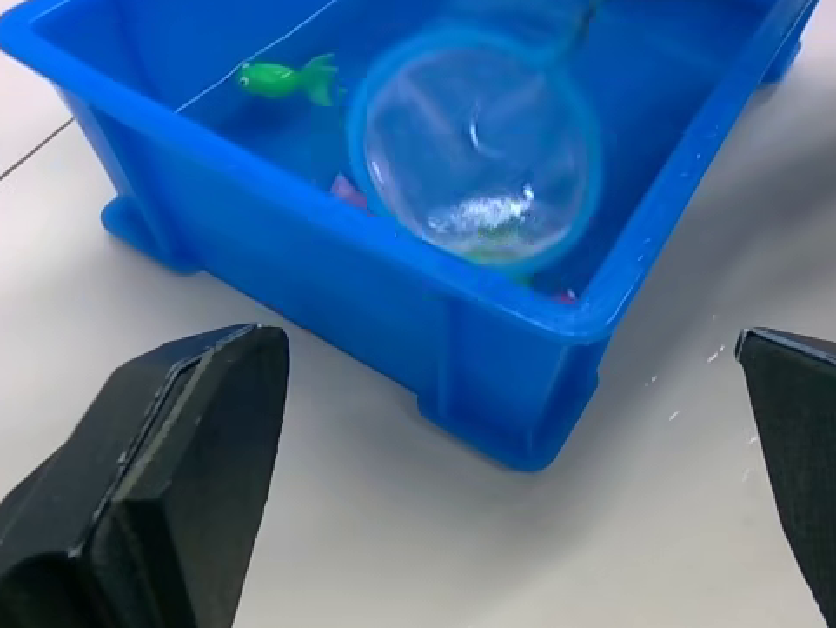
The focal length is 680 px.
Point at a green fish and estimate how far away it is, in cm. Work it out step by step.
Location: (263, 79)
Opposite edges: (244, 89), (334, 79)
Span in pixels = √((334 - 244)² + (89 - 79)²) = 91 px
True span ≈ 3.4 cm
Depth = focal length · true span / span in pixels = 680 · 3.4 / 91 = 25.4 cm
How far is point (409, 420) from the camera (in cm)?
22.6
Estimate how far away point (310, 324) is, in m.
0.23
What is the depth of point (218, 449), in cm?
6.9
